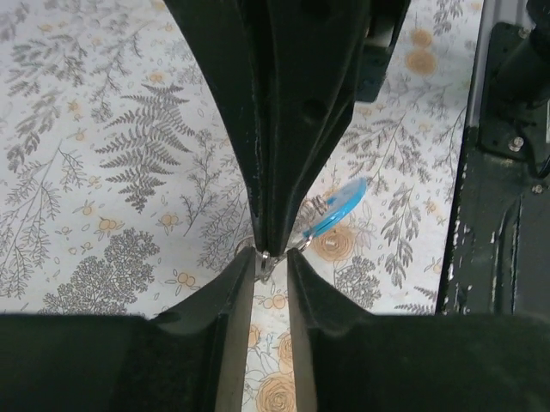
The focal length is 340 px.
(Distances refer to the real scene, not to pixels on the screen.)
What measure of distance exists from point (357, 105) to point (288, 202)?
29.0 centimetres

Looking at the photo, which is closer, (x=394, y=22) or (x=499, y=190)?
(x=394, y=22)

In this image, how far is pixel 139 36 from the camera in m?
0.408

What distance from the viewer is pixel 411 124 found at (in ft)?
1.237

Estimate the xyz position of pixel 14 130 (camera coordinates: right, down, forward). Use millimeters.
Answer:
(-283, -87, 356)

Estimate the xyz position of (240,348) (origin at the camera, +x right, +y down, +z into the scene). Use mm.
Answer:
(-12, 44, 107)

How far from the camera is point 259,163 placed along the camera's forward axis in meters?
0.123

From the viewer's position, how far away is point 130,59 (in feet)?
1.297

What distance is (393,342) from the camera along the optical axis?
33 millimetres

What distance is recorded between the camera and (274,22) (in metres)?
0.079

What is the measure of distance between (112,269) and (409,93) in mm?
374

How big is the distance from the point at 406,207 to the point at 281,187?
0.823 ft

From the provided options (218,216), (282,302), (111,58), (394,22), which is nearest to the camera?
(394,22)

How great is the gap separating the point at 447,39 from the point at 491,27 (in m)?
0.066

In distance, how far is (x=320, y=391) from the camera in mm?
65

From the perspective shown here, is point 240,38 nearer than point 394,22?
Yes

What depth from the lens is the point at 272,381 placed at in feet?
0.921

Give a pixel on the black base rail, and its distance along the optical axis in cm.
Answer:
(498, 197), 34.6 cm
